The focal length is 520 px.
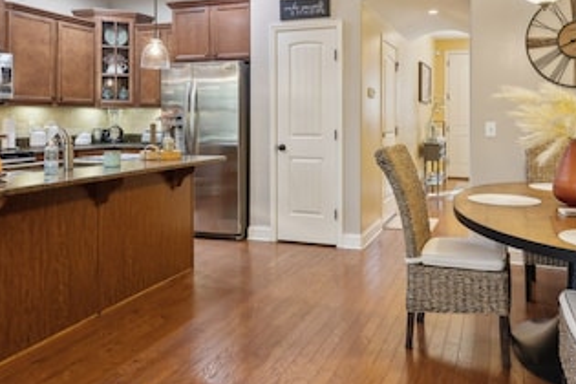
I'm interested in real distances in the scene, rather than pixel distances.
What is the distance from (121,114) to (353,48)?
3247 millimetres

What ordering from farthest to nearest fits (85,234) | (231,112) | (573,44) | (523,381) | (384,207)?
(384,207) > (231,112) > (573,44) > (85,234) > (523,381)

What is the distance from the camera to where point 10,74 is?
15.5 ft

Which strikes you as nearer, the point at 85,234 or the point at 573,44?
the point at 85,234

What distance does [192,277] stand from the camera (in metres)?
3.96

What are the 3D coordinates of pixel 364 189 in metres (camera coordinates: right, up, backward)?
(0.71, 0.04, -4.76)

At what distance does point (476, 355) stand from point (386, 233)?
2.72 m

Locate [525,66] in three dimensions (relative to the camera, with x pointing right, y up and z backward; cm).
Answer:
(188, 99, -391)

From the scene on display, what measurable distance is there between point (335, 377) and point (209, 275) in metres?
1.74

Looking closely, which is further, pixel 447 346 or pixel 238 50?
pixel 238 50

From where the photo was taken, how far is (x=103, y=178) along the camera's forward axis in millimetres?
2796

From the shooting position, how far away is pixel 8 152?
4754mm

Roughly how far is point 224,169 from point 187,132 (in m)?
0.52

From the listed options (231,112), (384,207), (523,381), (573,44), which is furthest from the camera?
(384,207)

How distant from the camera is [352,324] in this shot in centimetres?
306

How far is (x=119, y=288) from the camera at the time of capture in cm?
337

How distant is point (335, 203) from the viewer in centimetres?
474

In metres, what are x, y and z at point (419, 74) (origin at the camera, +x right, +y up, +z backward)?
(1.99, 1.79, -7.55)

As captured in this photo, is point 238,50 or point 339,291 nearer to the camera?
point 339,291

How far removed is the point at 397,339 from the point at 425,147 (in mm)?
5111

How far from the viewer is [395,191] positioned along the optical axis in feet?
8.59

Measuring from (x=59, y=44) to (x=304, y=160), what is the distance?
2.83m

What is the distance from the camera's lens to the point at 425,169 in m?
8.05
